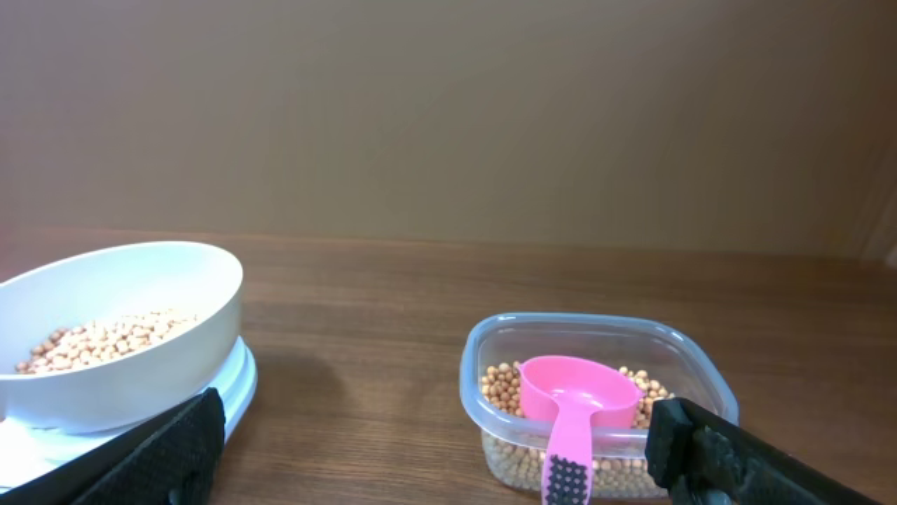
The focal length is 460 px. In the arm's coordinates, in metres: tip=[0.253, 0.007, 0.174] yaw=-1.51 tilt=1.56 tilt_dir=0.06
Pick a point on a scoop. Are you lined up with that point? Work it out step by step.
Scoop: at (578, 386)
Spot straight below the gripper: below the image
Gap right in the image: about 0.095 m
Gap up in the image: about 0.176 m
Image right, in the arm's axes = (cos(yaw), sin(yaw)) = (cos(-1.51), sin(-1.51)) = (0.061, -0.998)
Image up, in the arm's axes = (-sin(yaw), cos(yaw)) = (0.998, 0.061)
Move = gap right * image right + gap up * image up = 0.095 * (0.061, -0.998) + 0.176 * (0.998, 0.061) = (0.181, -0.084) m
Goal = tip + move = (0.253, 0.007) + (0.181, -0.084) = (0.434, -0.077) m
Distance to move = sqrt(0.181^2 + (-0.084)^2) = 0.200 m
Lined up (within 0.02 m)? 0.200 >= 0.02, so no
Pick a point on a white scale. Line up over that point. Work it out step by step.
White scale: at (35, 449)
Spot straight below the gripper: below the image
Gap right in the image: about -0.241 m
Gap up in the image: about 0.121 m
Image right, in the arm's axes = (cos(yaw), sin(yaw)) = (cos(-1.51), sin(-1.51)) = (0.061, -0.998)
Image up, in the arm's axes = (-sin(yaw), cos(yaw)) = (0.998, 0.061)
Move = gap right * image right + gap up * image up = -0.241 * (0.061, -0.998) + 0.121 * (0.998, 0.061) = (0.106, 0.248) m
Goal = tip + move = (0.253, 0.007) + (0.106, 0.248) = (0.359, 0.255) m
Distance to move = sqrt(0.106^2 + 0.248^2) = 0.270 m
Lined up before moving (within 0.02 m)? 0.270 >= 0.02, so no
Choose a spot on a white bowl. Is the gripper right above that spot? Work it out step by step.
White bowl: at (142, 278)
Spot straight below the gripper: below the image
Gap right in the image: about -0.248 m
Gap up in the image: about 0.256 m
Image right, in the arm's axes = (cos(yaw), sin(yaw)) = (cos(-1.51), sin(-1.51)) = (0.061, -0.998)
Image up, in the arm's axes = (-sin(yaw), cos(yaw)) = (0.998, 0.061)
Move = gap right * image right + gap up * image up = -0.248 * (0.061, -0.998) + 0.256 * (0.998, 0.061) = (0.240, 0.263) m
Goal = tip + move = (0.253, 0.007) + (0.240, 0.263) = (0.493, 0.270) m
Distance to move = sqrt(0.240^2 + 0.263^2) = 0.356 m
Lined up (within 0.02 m)? 0.356 >= 0.02, so no
